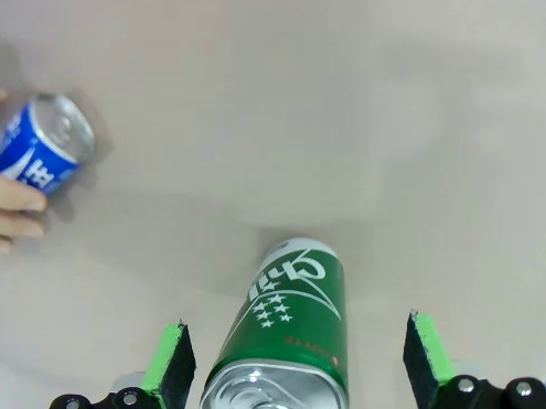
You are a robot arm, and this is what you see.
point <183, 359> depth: 12.7 centimetres
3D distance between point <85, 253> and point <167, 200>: 8.1 centimetres
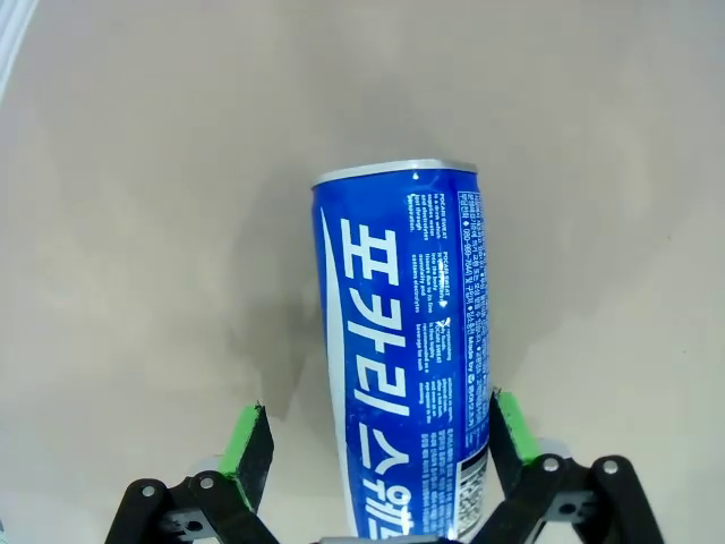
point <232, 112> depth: 14.0 centimetres
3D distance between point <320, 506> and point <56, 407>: 13.5 centimetres
